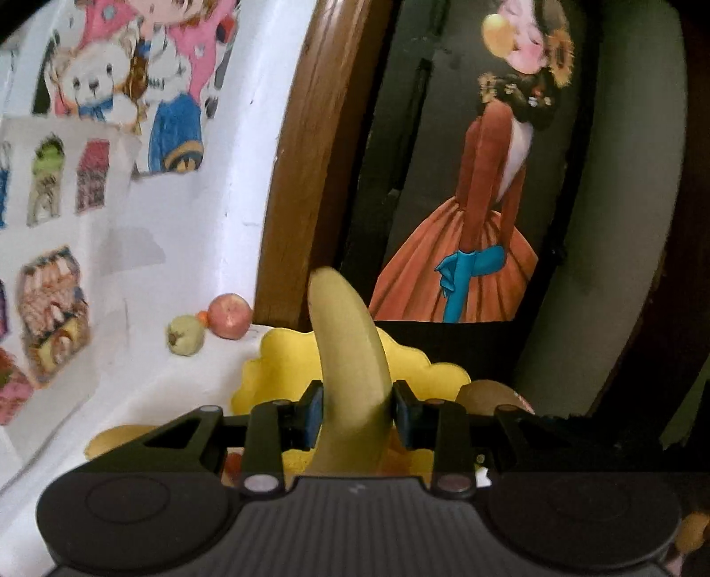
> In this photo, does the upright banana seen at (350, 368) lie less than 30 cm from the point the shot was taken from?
yes
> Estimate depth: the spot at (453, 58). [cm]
I'd say 56.9 cm.
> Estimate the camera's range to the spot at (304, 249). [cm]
I'd say 47.5 cm.
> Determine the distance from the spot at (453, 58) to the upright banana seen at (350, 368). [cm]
My estimate is 77.0 cm.
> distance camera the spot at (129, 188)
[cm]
It's about 24.6 cm away.
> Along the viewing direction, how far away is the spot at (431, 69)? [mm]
I'd estimate 569 mm.
